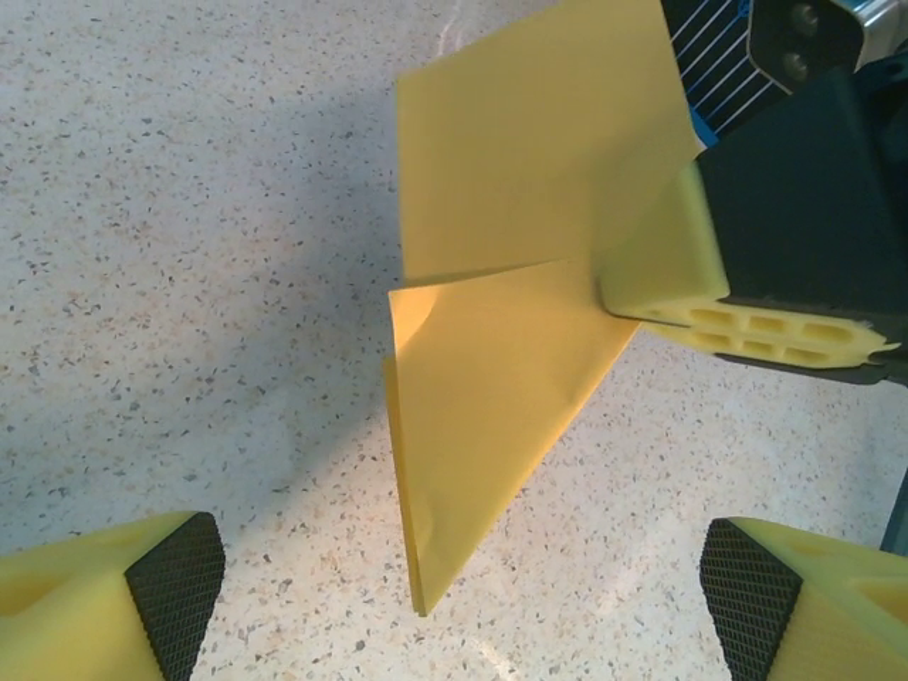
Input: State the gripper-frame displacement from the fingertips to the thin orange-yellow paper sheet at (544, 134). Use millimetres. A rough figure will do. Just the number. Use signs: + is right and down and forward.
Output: 26, -51, 126
